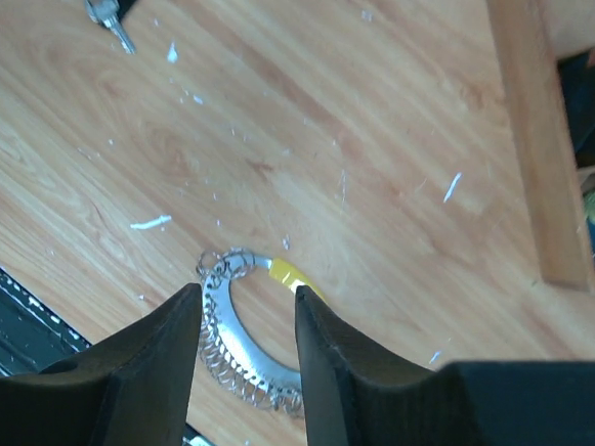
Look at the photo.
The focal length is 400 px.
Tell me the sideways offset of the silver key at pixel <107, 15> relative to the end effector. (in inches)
left by 5
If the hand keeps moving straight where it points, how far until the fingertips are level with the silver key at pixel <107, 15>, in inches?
10
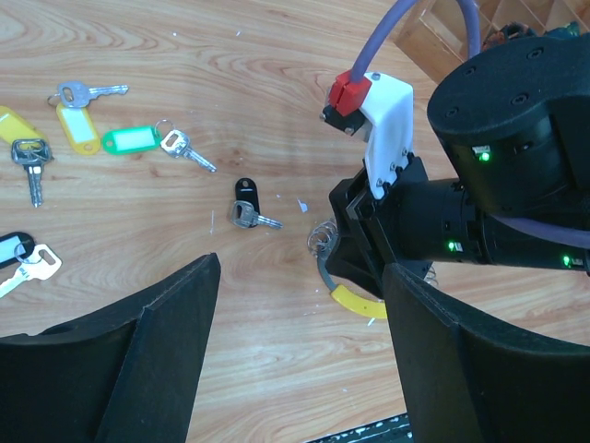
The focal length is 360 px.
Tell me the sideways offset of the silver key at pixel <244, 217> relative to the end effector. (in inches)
left by 2
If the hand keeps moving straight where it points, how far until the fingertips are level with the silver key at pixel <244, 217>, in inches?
6
